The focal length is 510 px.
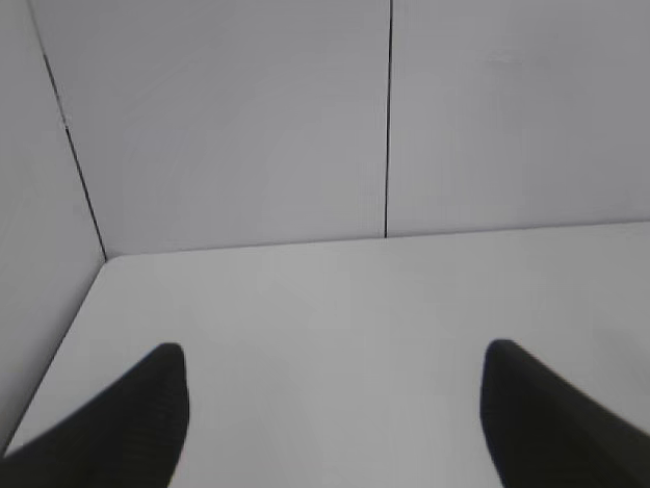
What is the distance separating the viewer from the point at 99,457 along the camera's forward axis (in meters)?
0.079

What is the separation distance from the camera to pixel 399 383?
1.651 feet

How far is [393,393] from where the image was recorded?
1.615ft

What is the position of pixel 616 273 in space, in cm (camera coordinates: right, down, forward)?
(36.0, 3.6, 64.1)

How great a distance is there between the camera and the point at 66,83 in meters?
0.599

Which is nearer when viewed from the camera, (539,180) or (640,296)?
(640,296)

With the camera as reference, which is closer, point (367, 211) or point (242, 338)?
point (242, 338)

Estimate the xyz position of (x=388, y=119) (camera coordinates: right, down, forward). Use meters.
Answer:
(0.081, -0.159, 0.648)

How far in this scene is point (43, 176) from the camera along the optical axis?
1.875ft

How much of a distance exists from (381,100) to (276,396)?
0.374m

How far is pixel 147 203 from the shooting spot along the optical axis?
68.6 cm

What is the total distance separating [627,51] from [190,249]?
617 millimetres

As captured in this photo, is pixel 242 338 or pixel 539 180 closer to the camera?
pixel 242 338

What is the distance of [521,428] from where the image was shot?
99 mm

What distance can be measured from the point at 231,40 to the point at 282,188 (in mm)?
198

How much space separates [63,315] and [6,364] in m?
0.113

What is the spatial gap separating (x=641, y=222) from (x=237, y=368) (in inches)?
23.83

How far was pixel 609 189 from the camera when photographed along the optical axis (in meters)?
0.723

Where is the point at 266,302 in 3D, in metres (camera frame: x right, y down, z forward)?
(-0.070, 0.070, 0.618)

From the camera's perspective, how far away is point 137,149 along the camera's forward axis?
25.48 inches

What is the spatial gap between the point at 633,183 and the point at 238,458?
2.082 ft
